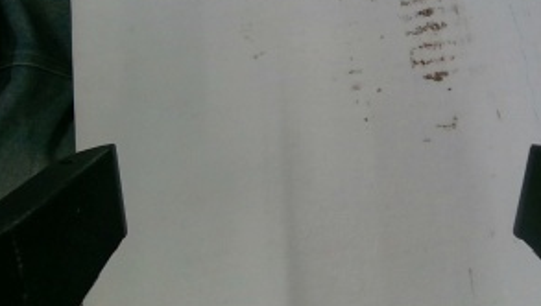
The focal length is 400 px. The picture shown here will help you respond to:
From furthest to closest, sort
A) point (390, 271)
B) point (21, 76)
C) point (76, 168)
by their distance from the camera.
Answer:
point (21, 76), point (390, 271), point (76, 168)

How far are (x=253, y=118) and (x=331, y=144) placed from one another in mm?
52

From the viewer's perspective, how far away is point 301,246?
249 mm

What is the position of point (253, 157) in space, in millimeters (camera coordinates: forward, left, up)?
(255, 10, -3)

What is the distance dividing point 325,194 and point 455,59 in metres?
0.125

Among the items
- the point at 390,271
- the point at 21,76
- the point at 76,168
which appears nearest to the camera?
the point at 76,168

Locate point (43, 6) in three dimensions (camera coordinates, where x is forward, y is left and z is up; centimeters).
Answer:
(38.4, 21.9, 14.2)

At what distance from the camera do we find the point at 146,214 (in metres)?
0.252

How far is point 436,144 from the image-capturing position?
0.255m

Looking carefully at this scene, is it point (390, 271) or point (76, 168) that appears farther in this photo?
point (390, 271)

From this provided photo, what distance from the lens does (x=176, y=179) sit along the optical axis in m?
0.254

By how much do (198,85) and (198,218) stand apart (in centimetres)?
8.5

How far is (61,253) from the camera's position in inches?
2.89

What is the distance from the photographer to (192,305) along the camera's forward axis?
0.805 feet

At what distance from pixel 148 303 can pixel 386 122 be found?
0.184 m

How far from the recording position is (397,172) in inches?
9.95

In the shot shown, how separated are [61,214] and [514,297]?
26.4 cm

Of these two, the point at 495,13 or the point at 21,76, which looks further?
the point at 21,76

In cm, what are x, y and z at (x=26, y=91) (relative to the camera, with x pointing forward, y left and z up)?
(36.9, 22.2, 5.7)

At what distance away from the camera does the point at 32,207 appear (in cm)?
6.7

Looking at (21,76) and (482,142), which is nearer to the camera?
(482,142)

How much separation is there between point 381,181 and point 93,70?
0.652 ft

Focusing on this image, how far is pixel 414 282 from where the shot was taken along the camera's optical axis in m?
0.245
